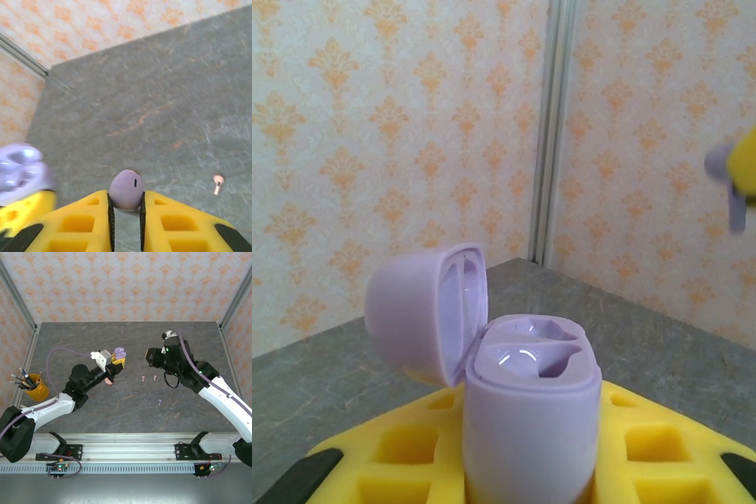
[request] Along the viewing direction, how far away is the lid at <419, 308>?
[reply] 6.1 centimetres.
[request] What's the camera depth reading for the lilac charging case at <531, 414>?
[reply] 5.1 centimetres.
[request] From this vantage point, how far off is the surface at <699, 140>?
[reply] 64.3 centimetres.
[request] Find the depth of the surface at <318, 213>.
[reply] 53.6 centimetres.
